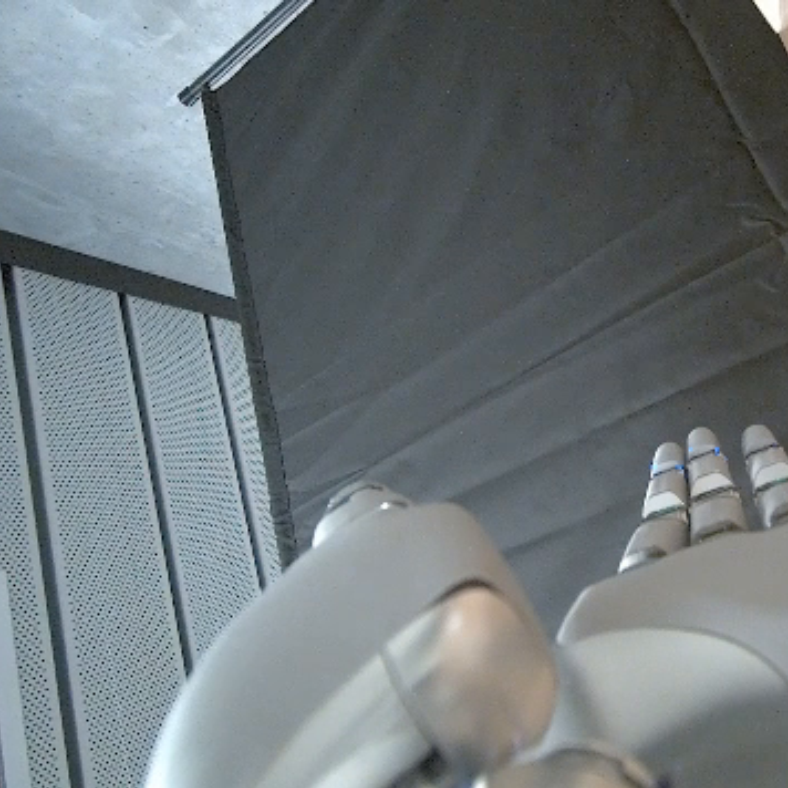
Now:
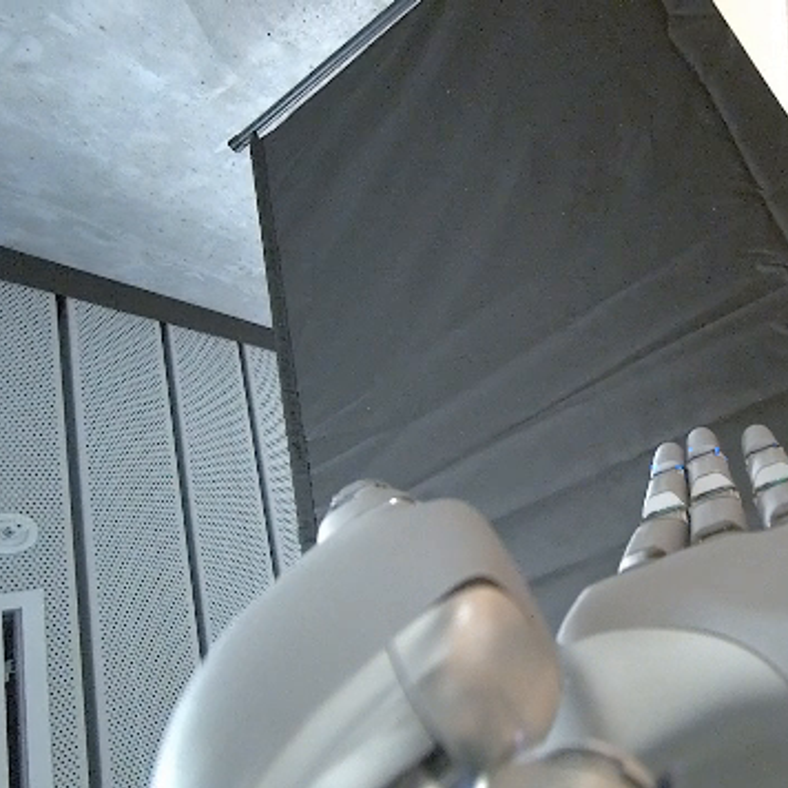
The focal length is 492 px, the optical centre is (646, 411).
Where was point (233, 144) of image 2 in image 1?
[184, 98]
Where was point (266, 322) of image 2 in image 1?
[231, 292]
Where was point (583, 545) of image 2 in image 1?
[564, 513]
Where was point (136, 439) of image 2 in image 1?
[98, 415]
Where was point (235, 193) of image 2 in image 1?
[191, 153]
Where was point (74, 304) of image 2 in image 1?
[21, 273]
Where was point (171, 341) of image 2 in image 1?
[131, 314]
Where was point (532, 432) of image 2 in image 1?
[510, 398]
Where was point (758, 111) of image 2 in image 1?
[742, 57]
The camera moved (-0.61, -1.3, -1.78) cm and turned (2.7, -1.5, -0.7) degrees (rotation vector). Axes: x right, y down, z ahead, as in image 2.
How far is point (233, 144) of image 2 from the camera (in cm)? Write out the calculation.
Match in image 1: (184, 98)
Lens distortion: small, but non-square pixels can throw off triangulation
Estimated depth: about 95.0 cm
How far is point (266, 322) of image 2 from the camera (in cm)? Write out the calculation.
Match in image 1: (231, 292)
Lens distortion: small, but non-square pixels can throw off triangulation
Estimated depth: about 152.7 cm
